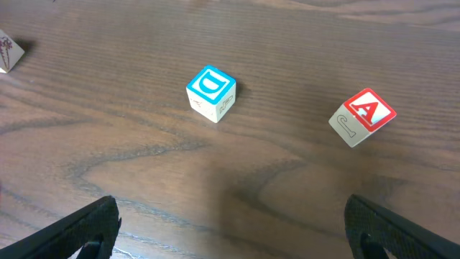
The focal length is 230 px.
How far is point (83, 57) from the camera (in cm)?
23.4
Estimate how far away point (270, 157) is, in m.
0.186
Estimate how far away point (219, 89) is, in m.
0.178
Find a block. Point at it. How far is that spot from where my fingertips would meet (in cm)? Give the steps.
Where the fingertips would meet: at (227, 214), depth ≈ 9.5 cm
Block: at (364, 112), depth ≈ 17.2 cm
Ahead = object depth − fingertip depth = 17.2 − 9.5 = 7.7 cm
Right of the fingertips ≈ 10.2 cm
Down from the fingertips ≈ -4.7 cm
Straight-line distance = √(ahead² + right² + down²) = √(7.7² + 10.2² + (-4.7)²) = 13.6 cm
